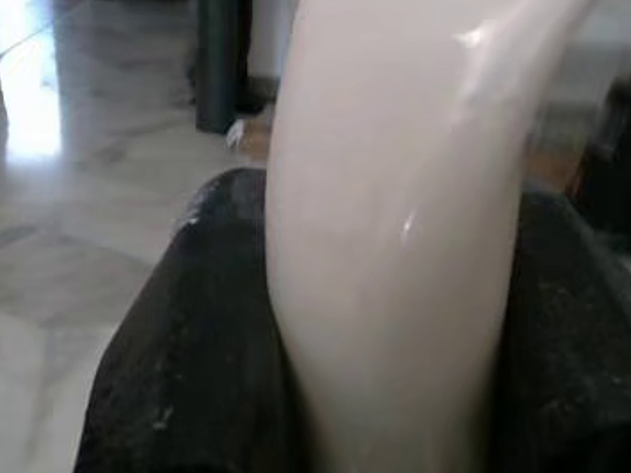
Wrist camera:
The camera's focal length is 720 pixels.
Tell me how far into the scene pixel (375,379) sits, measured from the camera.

About 0.061 m

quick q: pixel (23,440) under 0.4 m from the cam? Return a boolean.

False

